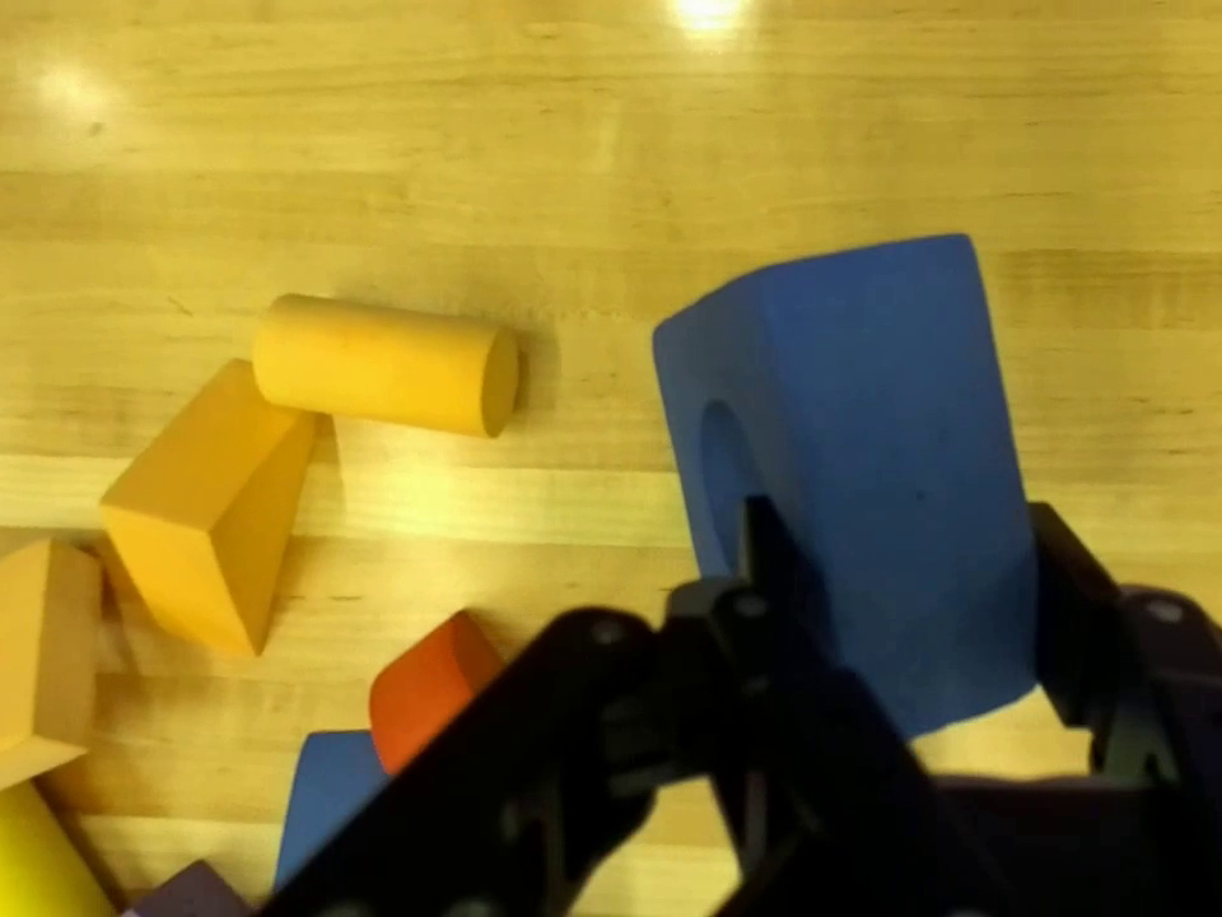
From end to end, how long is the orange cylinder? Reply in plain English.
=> Around 8.2 centimetres long.
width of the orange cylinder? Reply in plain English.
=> It's about 3.6 centimetres across.
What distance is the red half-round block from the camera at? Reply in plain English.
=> Depth: 30.1 centimetres.
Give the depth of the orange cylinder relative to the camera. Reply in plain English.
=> 29.2 centimetres from the camera.
